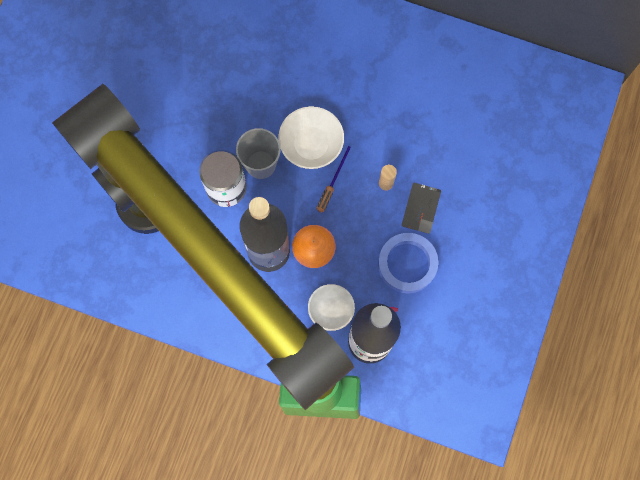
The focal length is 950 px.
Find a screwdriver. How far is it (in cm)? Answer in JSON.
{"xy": [330, 189], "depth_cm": 170.6}
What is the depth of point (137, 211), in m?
1.632
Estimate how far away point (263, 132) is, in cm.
166.2
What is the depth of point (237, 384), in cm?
224.4
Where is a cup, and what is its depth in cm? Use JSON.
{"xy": [258, 152], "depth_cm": 173.3}
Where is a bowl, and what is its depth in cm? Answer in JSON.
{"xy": [331, 307], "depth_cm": 166.8}
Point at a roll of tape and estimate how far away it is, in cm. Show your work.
Pixel: (421, 245)
Edges: (378, 263), (437, 263)
Apparent size = 437 - 378 = 59 px
Physical size ~ 10.4 cm
Distance = focal length * physical size / apparent size = 950 * 10.4 / 59 = 167.5 cm
